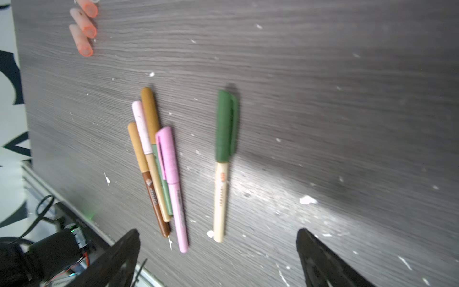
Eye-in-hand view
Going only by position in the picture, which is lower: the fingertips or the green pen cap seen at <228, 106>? The fingertips
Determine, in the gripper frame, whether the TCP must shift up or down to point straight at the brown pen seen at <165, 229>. Down
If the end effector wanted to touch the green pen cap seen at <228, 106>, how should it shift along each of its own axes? Right 4 millimeters, up 55 millimeters, forward 71 millimeters
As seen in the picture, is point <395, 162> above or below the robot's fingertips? Above
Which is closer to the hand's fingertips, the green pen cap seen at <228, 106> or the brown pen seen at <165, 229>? The green pen cap
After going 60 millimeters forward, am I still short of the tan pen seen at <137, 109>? Yep
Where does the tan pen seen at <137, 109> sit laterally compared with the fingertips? Left 97 millimeters
